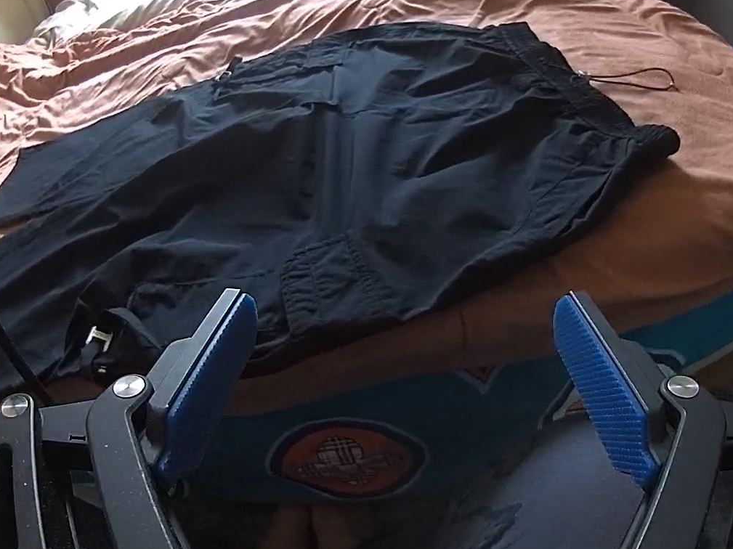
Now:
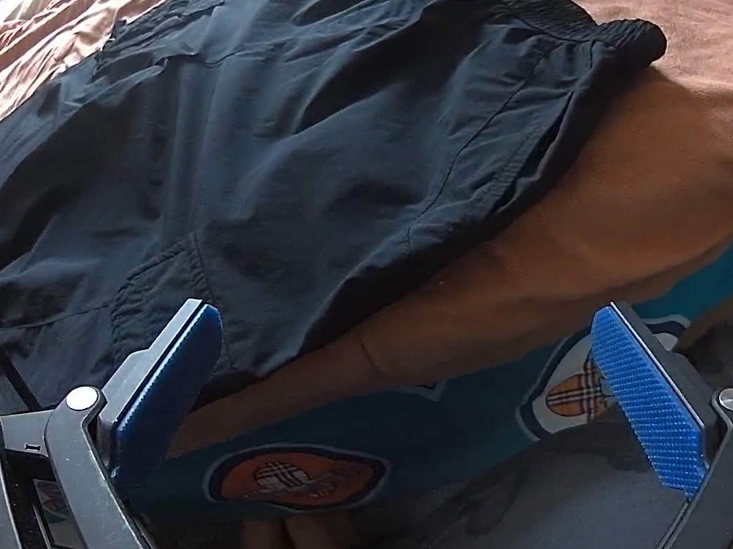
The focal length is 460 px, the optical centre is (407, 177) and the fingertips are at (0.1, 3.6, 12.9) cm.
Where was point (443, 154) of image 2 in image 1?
[525, 201]
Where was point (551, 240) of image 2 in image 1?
[588, 264]
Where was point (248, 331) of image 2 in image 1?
[394, 293]
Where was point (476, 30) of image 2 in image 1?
[551, 121]
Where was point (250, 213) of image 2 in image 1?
[396, 222]
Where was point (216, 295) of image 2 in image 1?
[371, 269]
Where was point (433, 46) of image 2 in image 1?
[520, 129]
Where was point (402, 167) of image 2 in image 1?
[498, 206]
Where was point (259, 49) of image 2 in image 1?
[386, 110]
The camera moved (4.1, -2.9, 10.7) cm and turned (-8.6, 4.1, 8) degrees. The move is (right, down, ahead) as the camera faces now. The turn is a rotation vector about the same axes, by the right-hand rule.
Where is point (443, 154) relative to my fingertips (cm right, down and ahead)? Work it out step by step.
Match in image 1: (525, 201)
Lens distortion: small
Corrected for the turn = (525, 201) rotated by (8.6, -4.1, -8) degrees = (488, 118)
Parallax in x = 488 - 443 = 45 px
Pixels from centre = 488 - 407 = 81 px
Depth = (focal length × move right - pixels from centre × move ahead) / parallax = (460 × 4.1 - 81 × 10.7) / 45 = (1886 - 866.7) / 45 = 1019.3 / 45 = 22.7 cm
Right of the camera = (x - centre x) × depth / focal length = (443 - 407) × 22.7 / 460 = 1.8 cm
Down from the camera = (y - centre y) × depth / focal length = (154 - 177) × 22.7 / 460 = -1.1 cm
Offset = (right, down, depth) - fingertips = (1.8, -1.1, 22.7) - (0.1, 3.6, 12.9) = (1.7, -4.7, 9.8) cm
Would the fingertips close on that exact spot? no
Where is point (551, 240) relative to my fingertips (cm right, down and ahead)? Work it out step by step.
Match in image 1: (588, 264)
Lens distortion: too large to triangulate
Depth ≈ 20.2 cm
Right of the camera ≈ 6.5 cm
Down from the camera ≈ 2.9 cm
Offset = (right, down, depth) - fingertips = (6.5, 2.9, 20.2) - (0.1, 3.6, 12.9) = (6.4, -0.7, 7.3) cm
Would the fingertips close on that exact spot? no
